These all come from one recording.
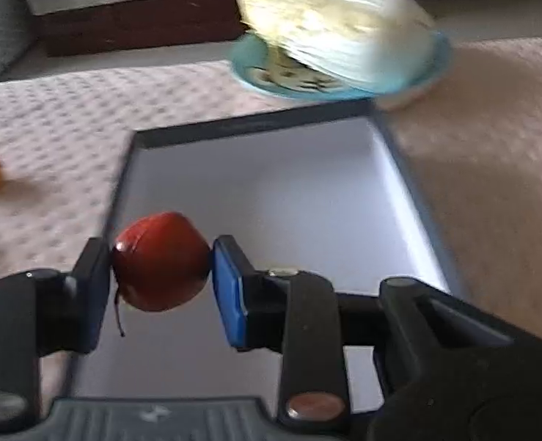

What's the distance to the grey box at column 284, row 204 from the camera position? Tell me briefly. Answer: Maybe 35.5cm.
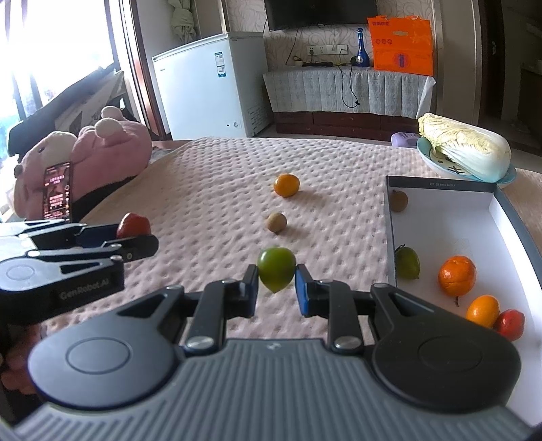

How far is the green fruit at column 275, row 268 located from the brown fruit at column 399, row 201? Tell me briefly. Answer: It's about 22.2cm.
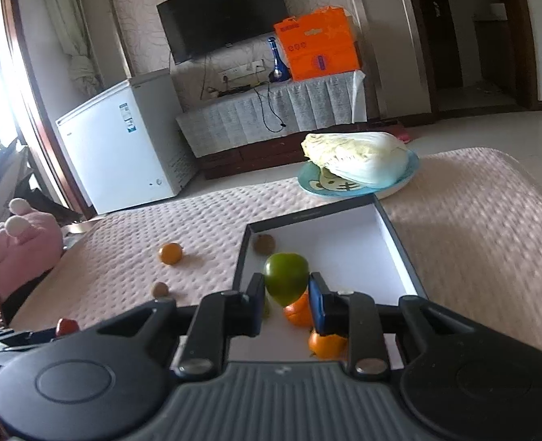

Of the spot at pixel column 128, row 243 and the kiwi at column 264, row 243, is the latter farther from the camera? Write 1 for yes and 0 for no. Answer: 0
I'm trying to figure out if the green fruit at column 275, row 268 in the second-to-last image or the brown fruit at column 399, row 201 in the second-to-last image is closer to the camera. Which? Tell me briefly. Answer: Pretty sure it's the green fruit.
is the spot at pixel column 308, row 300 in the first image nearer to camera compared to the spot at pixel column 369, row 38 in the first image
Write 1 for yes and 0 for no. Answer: 1
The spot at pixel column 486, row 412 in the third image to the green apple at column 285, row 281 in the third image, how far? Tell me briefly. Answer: About 11.3cm apart.
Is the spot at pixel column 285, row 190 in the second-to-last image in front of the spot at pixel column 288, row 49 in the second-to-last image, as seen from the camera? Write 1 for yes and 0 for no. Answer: 1
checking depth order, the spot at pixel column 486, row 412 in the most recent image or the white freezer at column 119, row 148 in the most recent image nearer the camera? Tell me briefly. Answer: That would be the spot at pixel column 486, row 412 in the most recent image.
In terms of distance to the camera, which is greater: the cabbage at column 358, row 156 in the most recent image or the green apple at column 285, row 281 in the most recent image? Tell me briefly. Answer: Probably the cabbage.
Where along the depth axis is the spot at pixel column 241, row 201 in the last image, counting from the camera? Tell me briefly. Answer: Close to 55.9cm.
